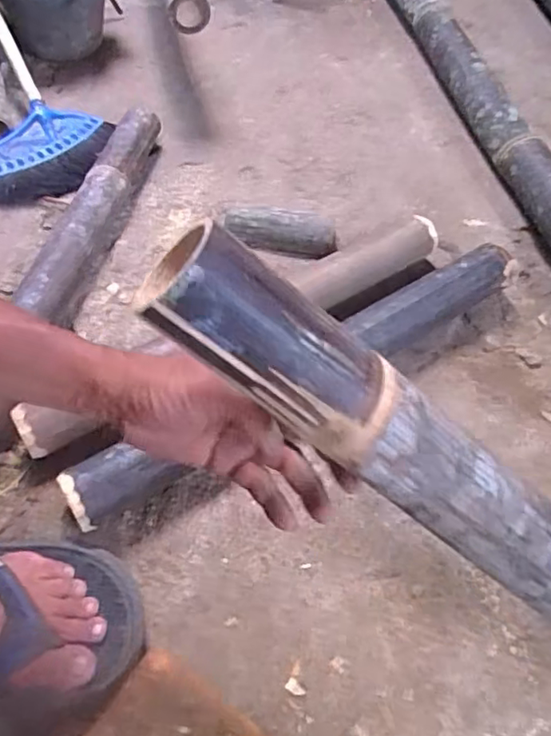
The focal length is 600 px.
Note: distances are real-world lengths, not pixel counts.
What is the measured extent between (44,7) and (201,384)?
1000mm

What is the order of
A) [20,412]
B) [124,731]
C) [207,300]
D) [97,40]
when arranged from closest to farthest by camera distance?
[207,300]
[124,731]
[20,412]
[97,40]

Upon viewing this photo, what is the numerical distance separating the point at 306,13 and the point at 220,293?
1.319m

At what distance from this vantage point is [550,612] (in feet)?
1.377

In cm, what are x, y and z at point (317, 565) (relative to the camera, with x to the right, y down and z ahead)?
(4.0, 19.0, 63.1)

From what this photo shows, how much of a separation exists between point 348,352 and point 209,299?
0.277 feet

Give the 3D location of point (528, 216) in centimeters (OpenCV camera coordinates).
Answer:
(38.0, -23.0, 88.7)

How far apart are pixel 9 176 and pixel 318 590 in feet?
2.407

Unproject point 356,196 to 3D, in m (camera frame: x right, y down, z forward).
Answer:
(0.133, -0.284, 0.951)

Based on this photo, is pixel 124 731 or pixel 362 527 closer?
pixel 124 731

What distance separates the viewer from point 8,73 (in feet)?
3.340

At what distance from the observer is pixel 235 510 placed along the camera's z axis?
65.3 cm

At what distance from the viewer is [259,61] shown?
1169 mm

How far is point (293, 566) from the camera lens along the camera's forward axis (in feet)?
2.067

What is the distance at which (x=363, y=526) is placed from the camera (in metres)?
0.651

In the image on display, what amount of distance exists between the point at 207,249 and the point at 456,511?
212 mm

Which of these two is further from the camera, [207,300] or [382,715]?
[382,715]

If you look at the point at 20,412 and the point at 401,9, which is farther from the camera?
the point at 401,9

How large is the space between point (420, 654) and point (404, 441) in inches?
13.24

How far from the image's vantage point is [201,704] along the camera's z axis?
522 mm

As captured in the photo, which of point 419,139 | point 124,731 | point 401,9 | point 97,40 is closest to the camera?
point 124,731

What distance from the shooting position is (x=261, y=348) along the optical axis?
297mm

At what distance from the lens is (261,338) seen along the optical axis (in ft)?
0.971
